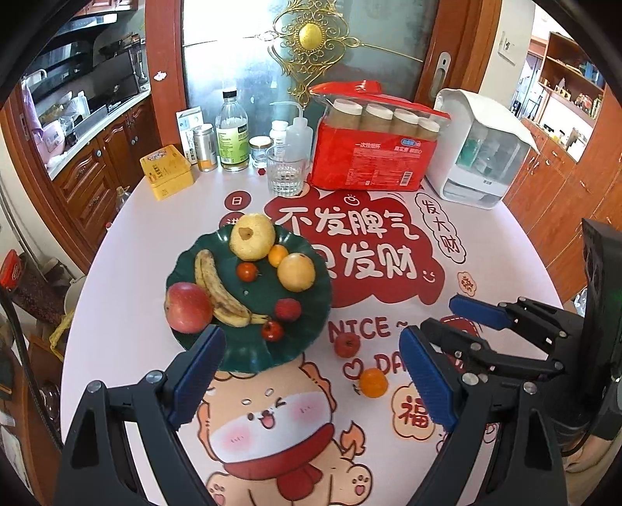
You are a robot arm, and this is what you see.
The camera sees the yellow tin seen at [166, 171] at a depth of 438 mm.
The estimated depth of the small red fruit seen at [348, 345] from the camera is 286 mm.
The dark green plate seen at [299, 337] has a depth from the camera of 296 mm.
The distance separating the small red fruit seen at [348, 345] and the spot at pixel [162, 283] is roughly 300 mm.
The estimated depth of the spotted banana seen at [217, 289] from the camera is 300 mm.
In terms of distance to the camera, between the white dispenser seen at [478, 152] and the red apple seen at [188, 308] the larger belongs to the white dispenser.
